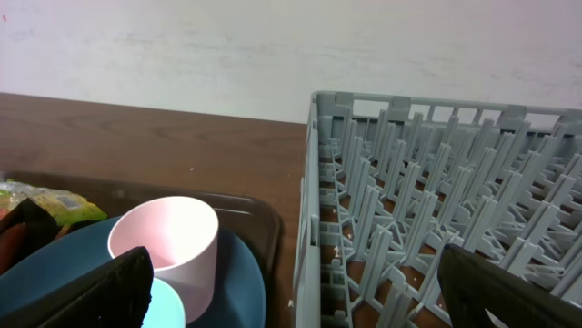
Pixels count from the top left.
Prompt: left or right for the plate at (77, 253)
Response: left

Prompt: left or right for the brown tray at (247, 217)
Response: left

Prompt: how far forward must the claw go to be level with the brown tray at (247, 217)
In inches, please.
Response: 8.9 inches

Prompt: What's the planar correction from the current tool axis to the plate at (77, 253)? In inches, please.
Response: 7.2 inches to the left; 4.1 inches down

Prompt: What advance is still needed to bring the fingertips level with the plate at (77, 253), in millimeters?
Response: 123 millimeters

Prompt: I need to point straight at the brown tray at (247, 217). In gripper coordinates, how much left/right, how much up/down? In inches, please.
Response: 2.0 inches to the left; 5.4 inches down

